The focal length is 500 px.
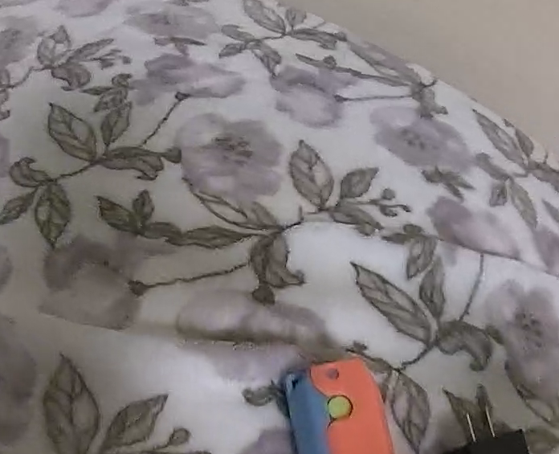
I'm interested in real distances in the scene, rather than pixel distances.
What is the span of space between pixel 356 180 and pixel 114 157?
14.3cm

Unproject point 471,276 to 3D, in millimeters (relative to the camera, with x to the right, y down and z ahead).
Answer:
(112, 25, 273)

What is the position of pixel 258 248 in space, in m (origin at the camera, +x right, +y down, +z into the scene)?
(-0.011, 0.011, 0.256)

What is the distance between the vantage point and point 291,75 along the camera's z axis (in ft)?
1.137

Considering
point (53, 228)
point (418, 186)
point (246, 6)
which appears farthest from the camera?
point (246, 6)

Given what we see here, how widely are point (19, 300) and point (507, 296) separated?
268mm

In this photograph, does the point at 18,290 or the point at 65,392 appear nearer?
the point at 65,392

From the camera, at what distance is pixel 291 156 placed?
0.300 metres

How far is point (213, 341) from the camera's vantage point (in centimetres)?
22.2

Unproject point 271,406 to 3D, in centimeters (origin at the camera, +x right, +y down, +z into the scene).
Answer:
(-0.3, 8.0, 21.0)

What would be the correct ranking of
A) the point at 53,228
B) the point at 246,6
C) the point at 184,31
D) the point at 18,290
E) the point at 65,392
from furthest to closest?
the point at 246,6
the point at 184,31
the point at 53,228
the point at 18,290
the point at 65,392

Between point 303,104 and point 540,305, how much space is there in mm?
200

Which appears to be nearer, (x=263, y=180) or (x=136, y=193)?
(x=136, y=193)

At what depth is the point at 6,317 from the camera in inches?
7.97

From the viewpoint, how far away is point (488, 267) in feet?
0.911

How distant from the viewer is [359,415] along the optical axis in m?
0.197

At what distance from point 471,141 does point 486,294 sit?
0.133 meters

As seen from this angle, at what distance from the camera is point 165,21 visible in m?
0.364

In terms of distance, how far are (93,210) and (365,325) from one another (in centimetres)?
15.4

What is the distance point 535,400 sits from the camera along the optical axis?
24.1cm

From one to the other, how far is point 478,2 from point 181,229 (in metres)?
0.297

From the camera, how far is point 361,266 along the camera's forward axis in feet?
0.864

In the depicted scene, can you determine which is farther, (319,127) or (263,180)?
(319,127)
